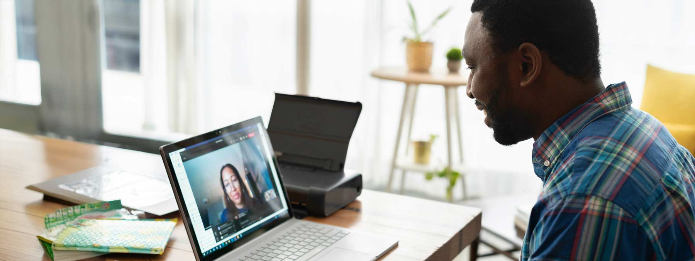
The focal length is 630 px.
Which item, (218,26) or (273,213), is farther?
(218,26)

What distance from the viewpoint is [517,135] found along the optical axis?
3.32ft

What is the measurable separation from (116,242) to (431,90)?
2445mm

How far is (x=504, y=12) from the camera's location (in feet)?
3.11

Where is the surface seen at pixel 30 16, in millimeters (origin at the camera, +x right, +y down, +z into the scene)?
(-2086, -748, 4133)

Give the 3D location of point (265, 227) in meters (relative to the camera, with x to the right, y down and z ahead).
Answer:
(-0.16, 0.19, 1.21)

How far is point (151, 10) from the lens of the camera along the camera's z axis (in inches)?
153

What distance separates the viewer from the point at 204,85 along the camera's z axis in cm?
393

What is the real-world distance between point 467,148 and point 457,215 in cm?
206

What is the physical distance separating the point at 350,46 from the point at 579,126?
2.64 meters

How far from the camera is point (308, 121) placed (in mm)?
1436

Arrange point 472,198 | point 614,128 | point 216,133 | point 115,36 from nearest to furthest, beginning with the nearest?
point 614,128
point 216,133
point 472,198
point 115,36

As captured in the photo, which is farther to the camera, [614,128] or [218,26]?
[218,26]

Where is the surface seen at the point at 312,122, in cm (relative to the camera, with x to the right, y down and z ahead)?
(-8, -2, 143)

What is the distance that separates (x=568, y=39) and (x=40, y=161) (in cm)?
135

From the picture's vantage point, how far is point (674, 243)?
0.81 meters

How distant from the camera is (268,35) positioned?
12.2ft

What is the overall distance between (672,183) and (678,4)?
242cm

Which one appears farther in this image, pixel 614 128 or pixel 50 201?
pixel 50 201

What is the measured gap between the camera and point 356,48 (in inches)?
137

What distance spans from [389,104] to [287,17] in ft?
2.58

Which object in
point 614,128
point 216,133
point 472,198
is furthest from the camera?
point 472,198

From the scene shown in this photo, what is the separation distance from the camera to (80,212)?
123 cm
